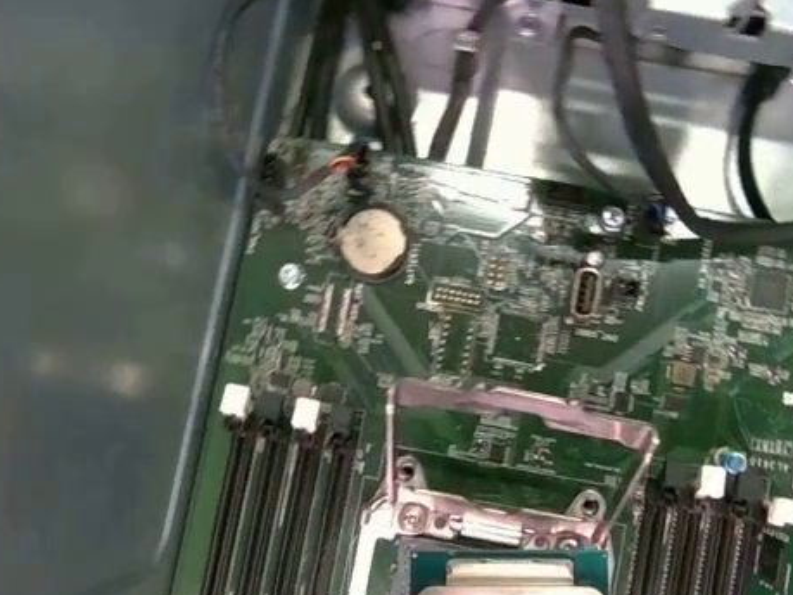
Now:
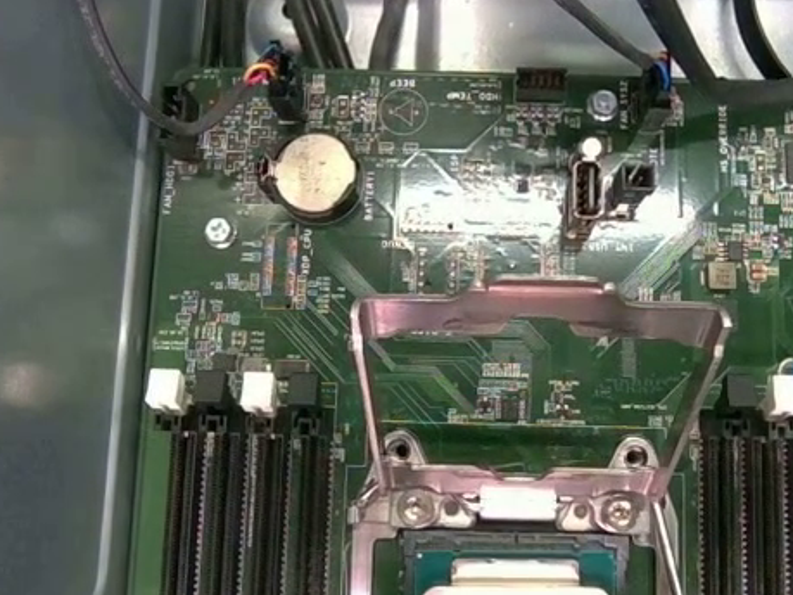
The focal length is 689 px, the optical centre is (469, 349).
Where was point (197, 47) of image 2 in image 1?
[291, 109]
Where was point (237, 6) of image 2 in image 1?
[328, 78]
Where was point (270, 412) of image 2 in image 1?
[312, 431]
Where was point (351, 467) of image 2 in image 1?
[367, 478]
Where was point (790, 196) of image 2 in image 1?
[750, 316]
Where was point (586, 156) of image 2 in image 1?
[588, 266]
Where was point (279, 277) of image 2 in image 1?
[332, 319]
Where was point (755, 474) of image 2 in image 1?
[681, 536]
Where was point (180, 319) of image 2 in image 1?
[250, 339]
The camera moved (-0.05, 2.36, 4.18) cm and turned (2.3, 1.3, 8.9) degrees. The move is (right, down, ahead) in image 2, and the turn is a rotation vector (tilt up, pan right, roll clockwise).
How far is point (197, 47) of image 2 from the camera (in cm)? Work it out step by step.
Match in image 1: (291, 109)
Lens distortion: small
With the camera's turn undone = (291, 109) rotated by (-2.3, -1.3, -8.9) degrees = (244, 169)
Parallax in y = 169 - 47 = 122 px
Pixels from centre = 169 - 349 = -180 px
Depth = (focal length × move down - pixels from centre × move ahead) / parallax = (689 × 2.36 - (-180) × 4.18) / 122 = (1626.04 - (-752.4)) / 122 = 2378.44 / 122 = 19.5 cm
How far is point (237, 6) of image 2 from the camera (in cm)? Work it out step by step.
Match in image 1: (328, 78)
Lens distortion: small
With the camera's turn undone = (328, 78) rotated by (-2.3, -1.3, -8.9) degrees = (276, 134)
Parallax in y = 134 - 6 = 128 px
Pixels from centre = 134 - 349 = -215 px
Depth = (focal length × move down - pixels from centre × move ahead) / parallax = (689 × 2.36 - (-215) × 4.18) / 128 = (1626.04 - (-898.7)) / 128 = 2524.74 / 128 = 19.7 cm
